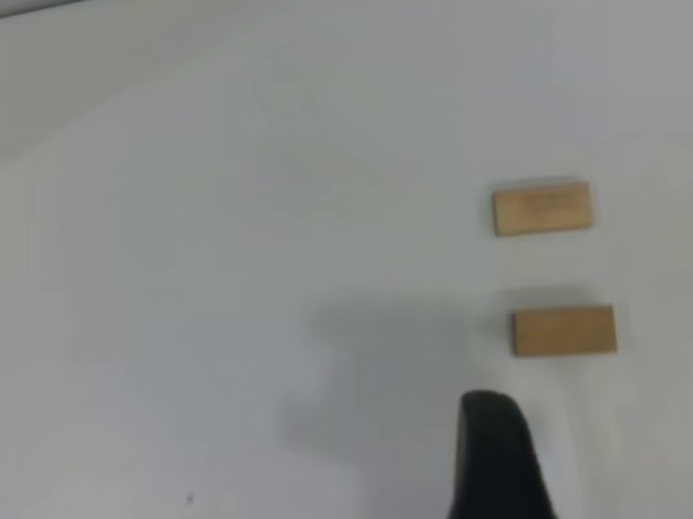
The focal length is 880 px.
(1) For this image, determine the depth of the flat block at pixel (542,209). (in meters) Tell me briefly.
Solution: Somewhere near 0.585m.
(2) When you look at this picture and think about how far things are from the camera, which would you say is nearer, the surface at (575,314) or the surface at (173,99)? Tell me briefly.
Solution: Looks like the surface at (575,314).
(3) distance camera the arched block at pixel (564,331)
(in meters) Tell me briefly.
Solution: Depth: 0.554m.
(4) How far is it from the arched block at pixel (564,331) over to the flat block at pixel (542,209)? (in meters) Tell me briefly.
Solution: Approximately 0.085m.
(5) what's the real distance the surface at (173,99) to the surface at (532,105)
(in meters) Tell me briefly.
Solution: They're about 0.260m apart.
